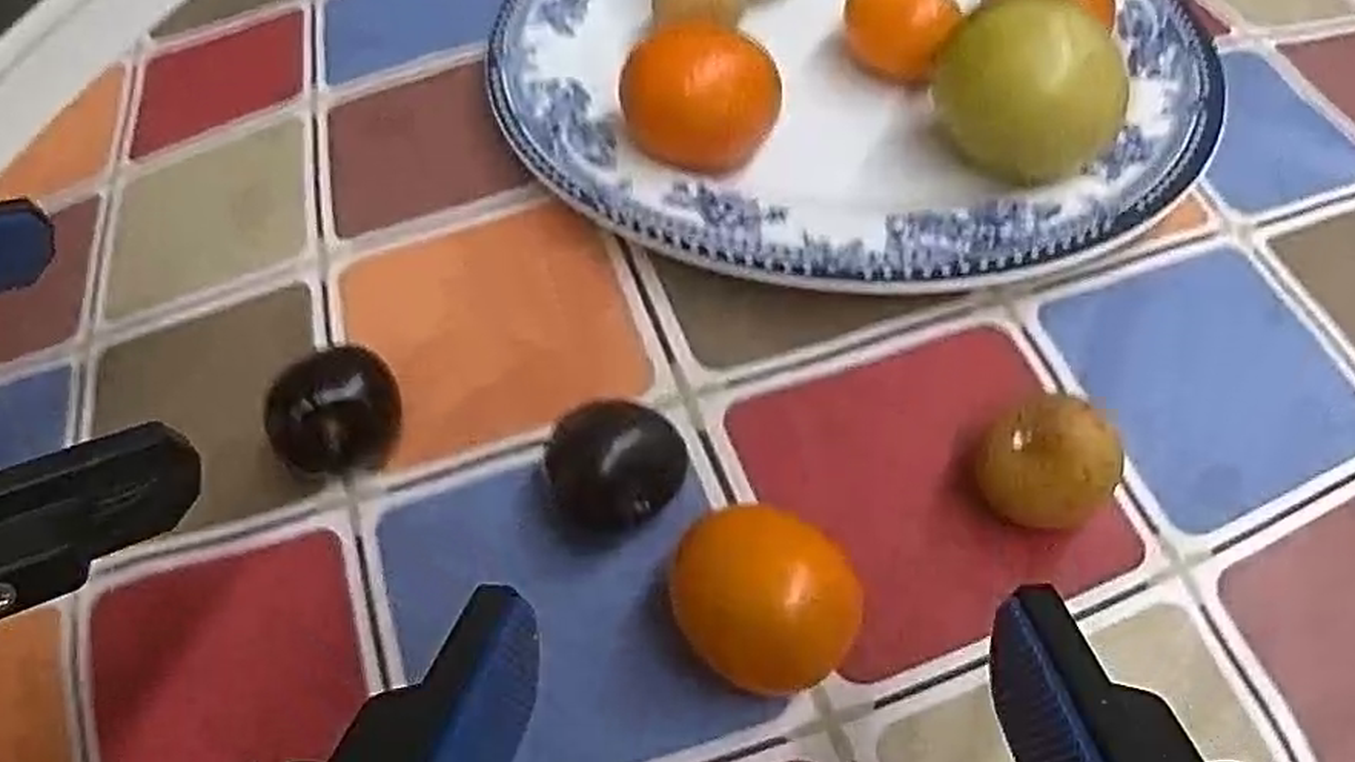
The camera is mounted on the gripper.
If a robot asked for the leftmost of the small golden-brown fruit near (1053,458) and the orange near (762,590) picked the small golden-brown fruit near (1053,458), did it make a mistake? yes
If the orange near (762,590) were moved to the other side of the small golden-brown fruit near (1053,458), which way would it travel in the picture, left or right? right
